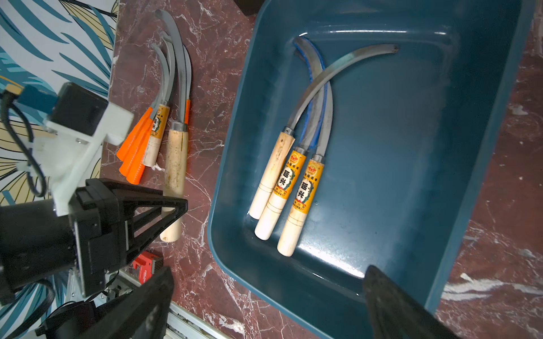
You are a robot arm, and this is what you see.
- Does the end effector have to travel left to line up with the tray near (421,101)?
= No.
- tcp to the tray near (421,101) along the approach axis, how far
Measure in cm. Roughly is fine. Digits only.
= 17
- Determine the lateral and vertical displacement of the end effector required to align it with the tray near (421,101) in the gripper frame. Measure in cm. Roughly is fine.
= 18 to the right / 5 up
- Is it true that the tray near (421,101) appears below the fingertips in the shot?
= No.
